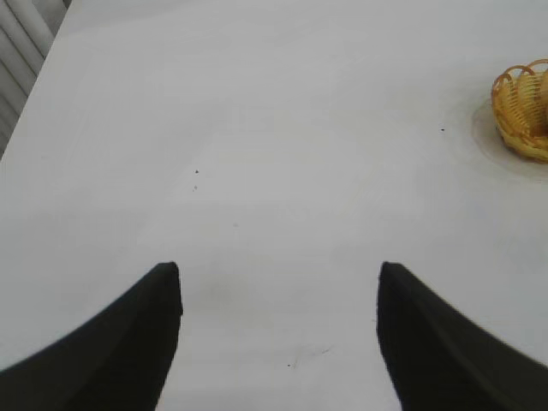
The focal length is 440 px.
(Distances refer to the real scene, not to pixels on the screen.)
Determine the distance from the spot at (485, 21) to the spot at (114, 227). 0.507 m
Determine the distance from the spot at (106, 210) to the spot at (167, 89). 0.166 m
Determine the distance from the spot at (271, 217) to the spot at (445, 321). 0.318 m
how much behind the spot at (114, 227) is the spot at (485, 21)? 0.162 m
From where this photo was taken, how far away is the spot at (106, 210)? 0.414 m
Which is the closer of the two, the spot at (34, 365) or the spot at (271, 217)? The spot at (34, 365)
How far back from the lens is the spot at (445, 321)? 0.090 m
